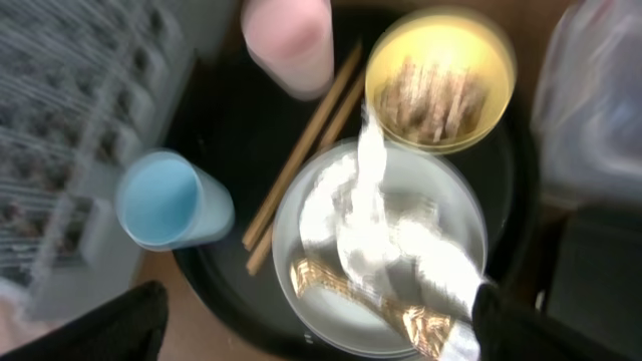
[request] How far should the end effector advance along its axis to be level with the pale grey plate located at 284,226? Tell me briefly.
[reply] Something like 20.1 cm.
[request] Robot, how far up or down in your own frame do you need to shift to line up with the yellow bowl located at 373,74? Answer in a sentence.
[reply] That's 3.4 cm up, gripper frame.
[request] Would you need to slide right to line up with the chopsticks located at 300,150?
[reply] no
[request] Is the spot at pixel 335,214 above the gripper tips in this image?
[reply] Yes.
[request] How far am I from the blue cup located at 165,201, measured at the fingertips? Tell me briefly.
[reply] Something like 25.0 cm.
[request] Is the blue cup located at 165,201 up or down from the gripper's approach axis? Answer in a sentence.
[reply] To aim directly at the blue cup located at 165,201, the end effector must shift, in its own frame, down.
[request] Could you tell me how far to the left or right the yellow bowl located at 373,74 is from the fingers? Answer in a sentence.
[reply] That's 5.0 cm right.
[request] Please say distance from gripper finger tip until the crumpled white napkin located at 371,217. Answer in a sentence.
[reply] That's about 22.3 cm.
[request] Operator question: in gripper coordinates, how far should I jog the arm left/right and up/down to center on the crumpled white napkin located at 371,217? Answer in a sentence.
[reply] Shift 5.0 cm right and 9.1 cm down.
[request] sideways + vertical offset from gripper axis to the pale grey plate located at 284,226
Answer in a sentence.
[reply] Move 3.5 cm left and 10.4 cm down.
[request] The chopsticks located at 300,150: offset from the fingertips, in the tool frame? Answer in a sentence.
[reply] It's 2.0 cm left, 4.3 cm down and 25.0 cm forward.
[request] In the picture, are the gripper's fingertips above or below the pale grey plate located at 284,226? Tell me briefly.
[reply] In the picture, the gripper's fingertips are below the pale grey plate located at 284,226.
